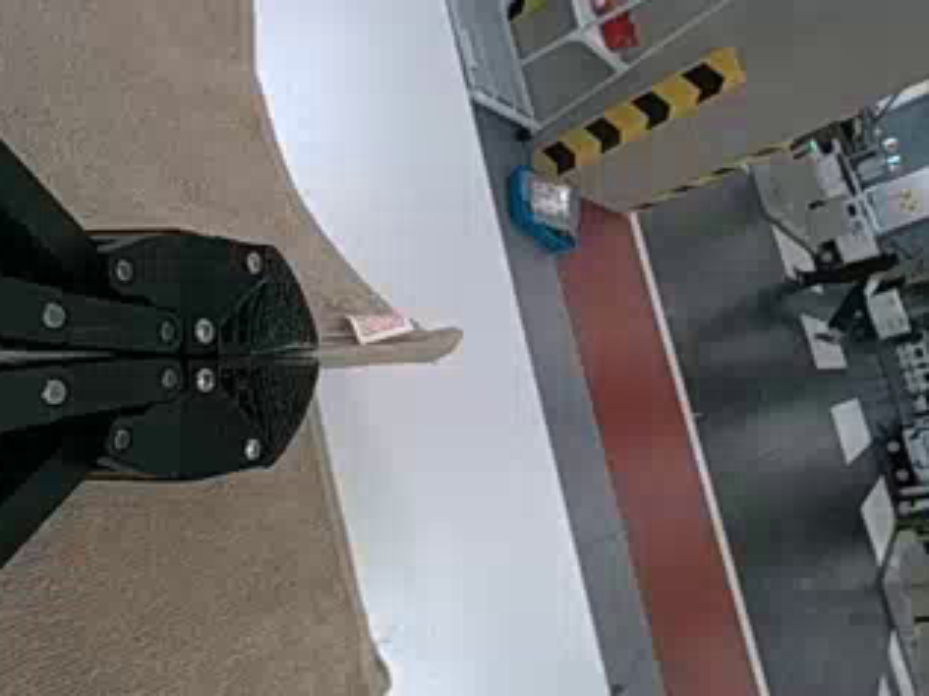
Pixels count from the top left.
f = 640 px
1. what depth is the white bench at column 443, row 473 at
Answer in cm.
approximately 39.5 cm
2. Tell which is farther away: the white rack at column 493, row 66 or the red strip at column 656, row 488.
the red strip
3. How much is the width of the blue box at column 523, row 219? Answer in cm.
approximately 27.0 cm
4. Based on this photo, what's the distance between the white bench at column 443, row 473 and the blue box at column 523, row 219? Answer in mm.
approximately 1858 mm
